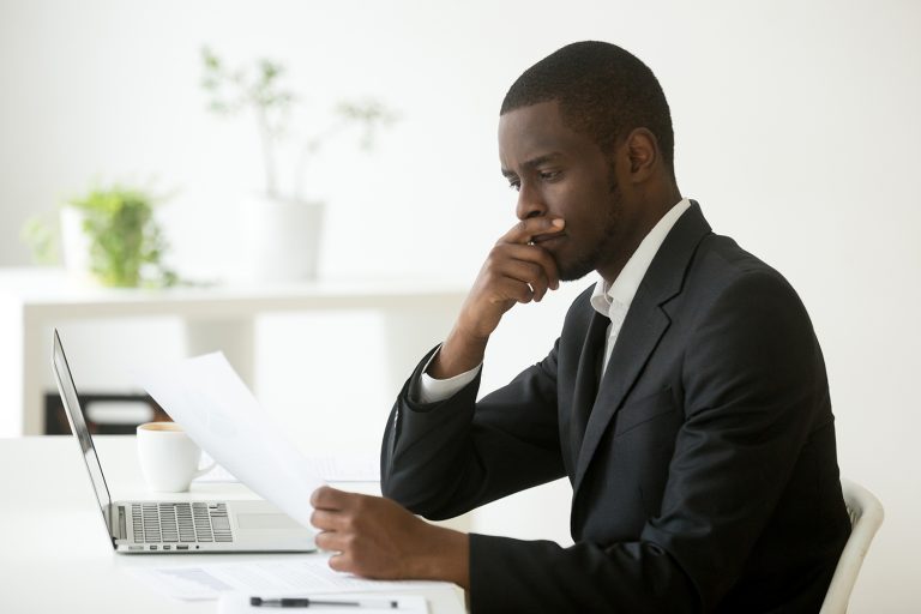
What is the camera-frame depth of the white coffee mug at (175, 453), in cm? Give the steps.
Opposite edges: (138, 461), (214, 462)
Actual span across the view ≈ 8.8 cm
Apparent span = √((214 − 138)² + (462 − 461)²) = 76 px
Focal length ≈ 3130 px
Distance from the camera = focal length × actual span ÷ apparent span = 3130 × 8.8 ÷ 76 = 362.4 cm
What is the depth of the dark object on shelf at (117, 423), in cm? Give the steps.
Opposite edges: (44, 417), (169, 418)
Actual span across the view ≈ 23.7 cm
Apparent span = √((169 − 44)² + (418 − 417)²) = 125 px
Distance from the camera = focal length × actual span ÷ apparent span = 3130 × 23.7 ÷ 125 = 593.4 cm
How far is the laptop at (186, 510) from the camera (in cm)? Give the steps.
Opposite edges: (53, 339), (316, 549)
Actual span across the view ≈ 37.0 cm
Apparent span = √((316 − 53)² + (549 − 339)²) = 337 px
Distance from the camera = focal length × actual span ÷ apparent span = 3130 × 37.0 ÷ 337 = 343.6 cm
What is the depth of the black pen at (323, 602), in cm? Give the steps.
Opposite edges: (249, 602), (398, 603)
Actual span across the view ≈ 15.2 cm
Apparent span = √((398 − 249)² + (603 − 602)²) = 149 px
Distance from the camera = focal length × actual span ÷ apparent span = 3130 × 15.2 ÷ 149 = 319.3 cm
